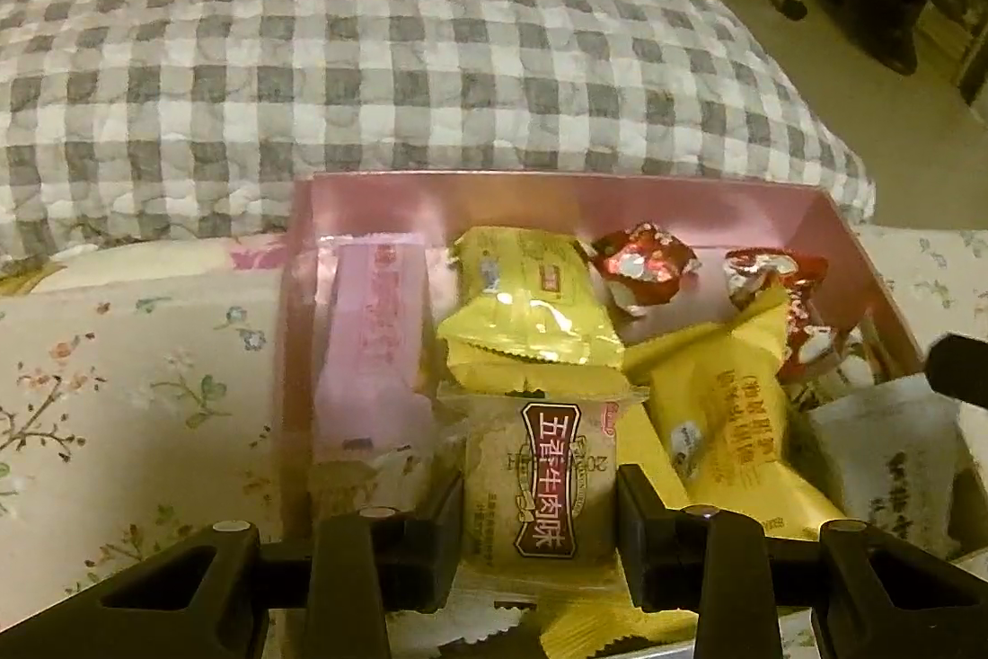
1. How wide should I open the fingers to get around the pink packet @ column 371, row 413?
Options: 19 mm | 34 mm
34 mm
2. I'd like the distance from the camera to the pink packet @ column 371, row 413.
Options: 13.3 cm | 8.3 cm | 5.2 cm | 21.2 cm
21.2 cm
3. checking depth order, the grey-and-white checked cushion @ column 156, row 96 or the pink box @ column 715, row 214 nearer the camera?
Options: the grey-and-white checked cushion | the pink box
the grey-and-white checked cushion
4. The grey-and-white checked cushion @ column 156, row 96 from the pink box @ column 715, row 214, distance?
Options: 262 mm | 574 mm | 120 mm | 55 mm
262 mm
